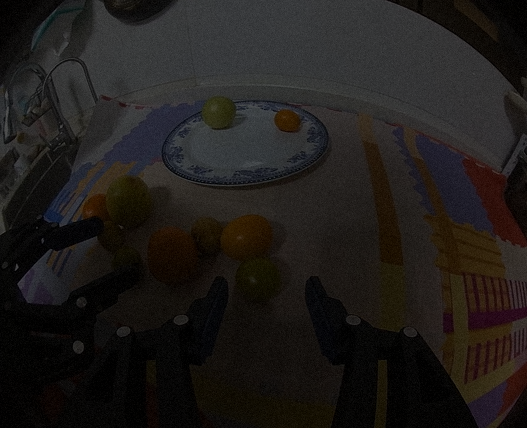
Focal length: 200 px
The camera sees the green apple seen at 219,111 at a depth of 23.9 centimetres.
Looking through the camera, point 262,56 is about 25.4 centimetres away.
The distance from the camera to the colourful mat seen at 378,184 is 20.0 centimetres.
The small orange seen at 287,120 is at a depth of 24.1 centimetres.
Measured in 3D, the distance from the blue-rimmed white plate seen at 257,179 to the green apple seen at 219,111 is 13.5 centimetres.
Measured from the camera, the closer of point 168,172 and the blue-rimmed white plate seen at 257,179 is the blue-rimmed white plate seen at 257,179.
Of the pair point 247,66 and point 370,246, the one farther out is point 247,66.
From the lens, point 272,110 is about 28.9 centimetres away.
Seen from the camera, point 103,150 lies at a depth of 28.1 centimetres.
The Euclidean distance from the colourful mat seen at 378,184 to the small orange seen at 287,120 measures 14.1 centimetres.
